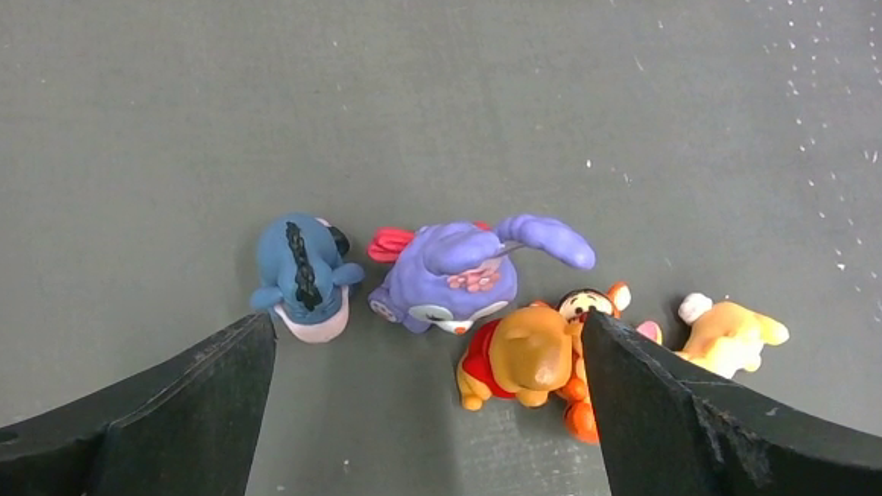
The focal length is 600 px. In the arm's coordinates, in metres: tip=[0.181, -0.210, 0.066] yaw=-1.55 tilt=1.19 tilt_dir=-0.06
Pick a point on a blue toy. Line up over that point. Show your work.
Blue toy: at (307, 277)
Where the gripper would land: (397, 357)
Offset right in the image ≈ -0.030 m
Offset up in the image ≈ 0.015 m
Image right, in the arm's axes = (cos(yaw), sin(yaw)) = (cos(-1.55), sin(-1.55)) = (0.021, -1.000)
Image up, in the arm's axes = (-sin(yaw), cos(yaw)) = (1.000, 0.021)
Move = offset right × image right + offset up × image up = -0.030 × (0.021, -1.000) + 0.015 × (1.000, 0.021) = (0.014, 0.030) m
Target = tip + move = (0.181, -0.210) + (0.014, 0.030) = (0.195, -0.180) m
Length of the move = √(0.014² + 0.030²) = 0.033 m
Lined up already (within 0.02 m)? 0.033 ≥ 0.02, so no
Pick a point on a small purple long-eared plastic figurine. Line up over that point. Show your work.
Small purple long-eared plastic figurine: at (452, 277)
Where the gripper would land: (397, 357)
Offset right in the image ≈ 0.006 m
Offset up in the image ≈ 0.013 m
Image right, in the arm's axes = (cos(yaw), sin(yaw)) = (cos(-1.55), sin(-1.55)) = (0.021, -1.000)
Image up, in the arm's axes = (-sin(yaw), cos(yaw)) = (1.000, 0.021)
Move = offset right × image right + offset up × image up = 0.006 × (0.021, -1.000) + 0.013 × (1.000, 0.021) = (0.013, -0.006) m
Target = tip + move = (0.181, -0.210) + (0.013, -0.006) = (0.194, -0.216) m
Length of the move = √(0.013² + (-0.006)²) = 0.014 m
Lined up already (within 0.02 m)? 0.014 < 0.02, so yes
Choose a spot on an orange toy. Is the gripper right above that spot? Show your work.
Orange toy: at (520, 358)
Where the gripper would land: (397, 357)
Offset right in the image ≈ 0.029 m
Offset up in the image ≈ -0.006 m
Image right, in the arm's axes = (cos(yaw), sin(yaw)) = (cos(-1.55), sin(-1.55)) = (0.021, -1.000)
Image up, in the arm's axes = (-sin(yaw), cos(yaw)) = (1.000, 0.021)
Move = offset right × image right + offset up × image up = 0.029 × (0.021, -1.000) + (-0.006) × (1.000, 0.021) = (-0.005, -0.029) m
Target = tip + move = (0.181, -0.210) + (-0.005, -0.029) = (0.176, -0.239) m
Length of the move = √((-0.005)² + (-0.029)²) = 0.029 m
Lined up (within 0.02 m)? 0.029 ≥ 0.02, so no
